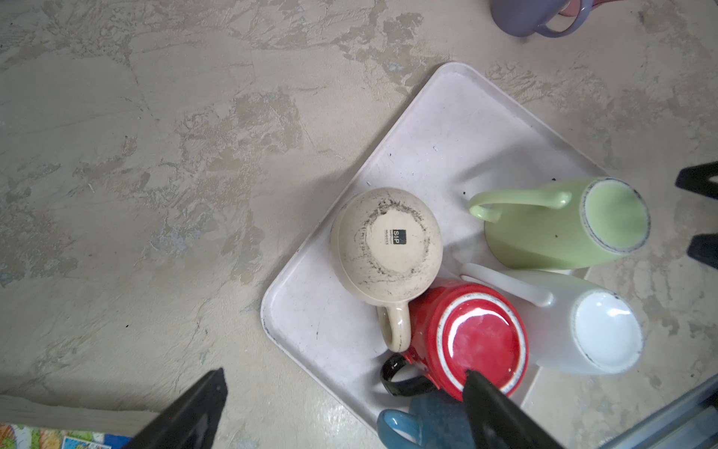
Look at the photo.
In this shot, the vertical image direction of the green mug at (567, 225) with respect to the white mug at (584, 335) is up.
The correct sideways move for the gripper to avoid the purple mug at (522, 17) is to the left.
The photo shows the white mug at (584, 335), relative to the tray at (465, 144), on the right.
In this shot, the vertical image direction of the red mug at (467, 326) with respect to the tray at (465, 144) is down.
